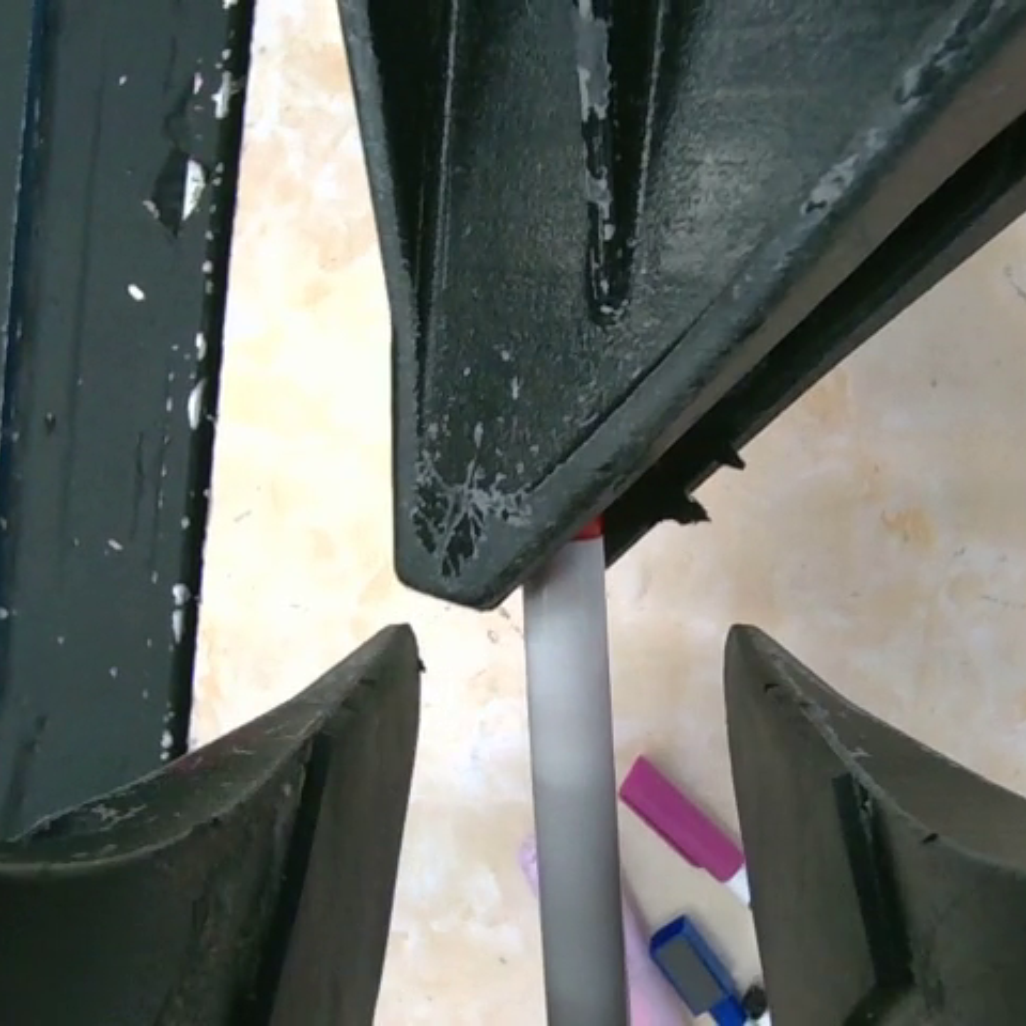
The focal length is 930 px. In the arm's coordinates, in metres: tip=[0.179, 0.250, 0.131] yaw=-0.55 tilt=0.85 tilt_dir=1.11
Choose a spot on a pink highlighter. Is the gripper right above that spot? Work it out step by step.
Pink highlighter: at (650, 791)
Spot straight below the gripper: (572, 646)
Offset right in the picture ≈ 0.010 m
Offset up in the picture ≈ -0.061 m
Picture right, in the arm's axes = (cos(yaw), sin(yaw)) = (cos(-0.55), sin(-0.55)) = (0.853, -0.523)
Picture up, in the arm's axes = (-sin(yaw), cos(yaw)) = (0.523, 0.853)
Move = offset right × picture right + offset up × picture up = 0.010 × (0.853, -0.523) + (-0.061) × (0.523, 0.853) = (-0.023, -0.057) m
Target = tip + move = (0.179, 0.250) + (-0.023, -0.057) = (0.156, 0.193) m
Distance to move = √((-0.023)² + (-0.057)²) = 0.061 m
Lined up (within 0.02 m)? 0.061 ≥ 0.02, so no
